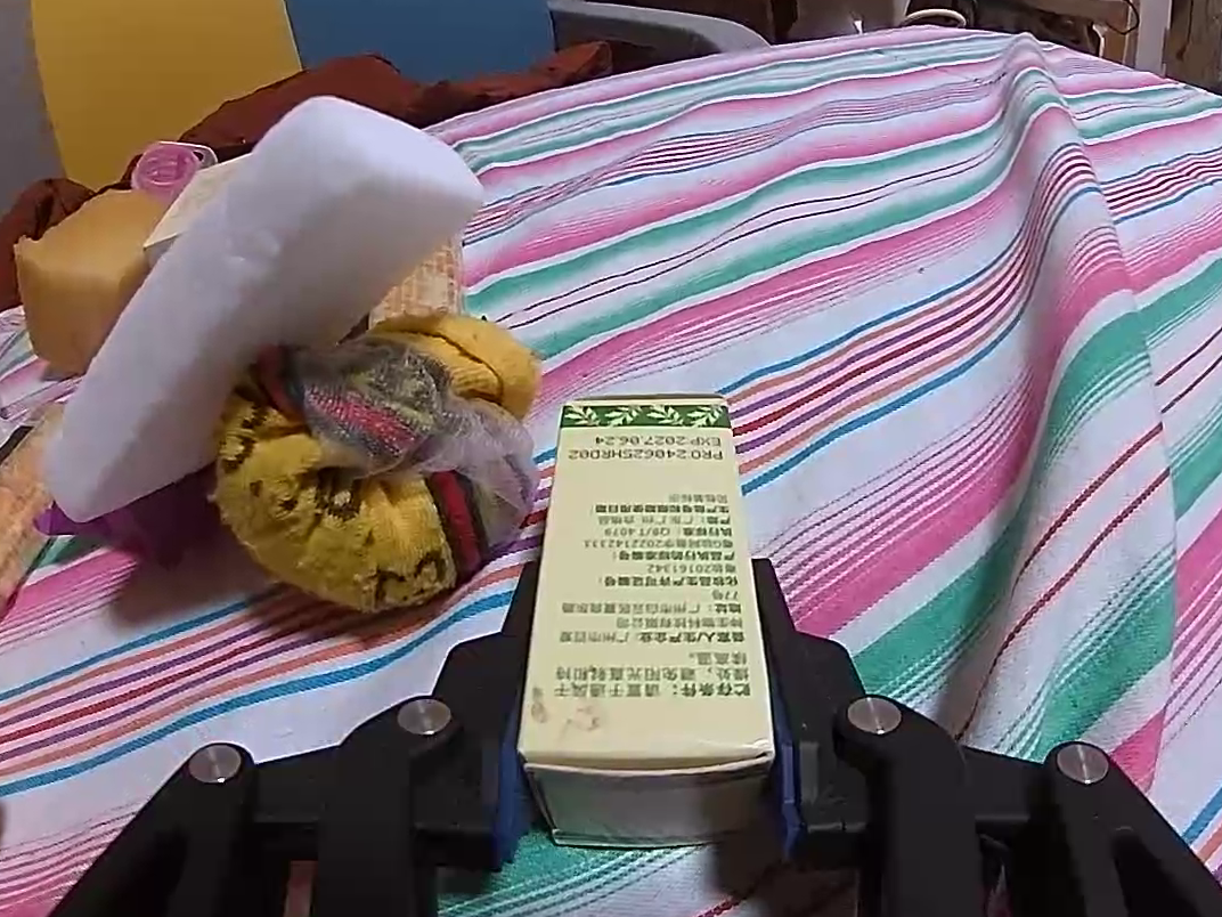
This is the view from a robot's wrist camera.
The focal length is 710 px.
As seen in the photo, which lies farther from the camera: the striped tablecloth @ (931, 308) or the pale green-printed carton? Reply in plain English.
The farther one is the striped tablecloth.
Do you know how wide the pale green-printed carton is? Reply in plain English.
I'd put it at 0.030 metres.
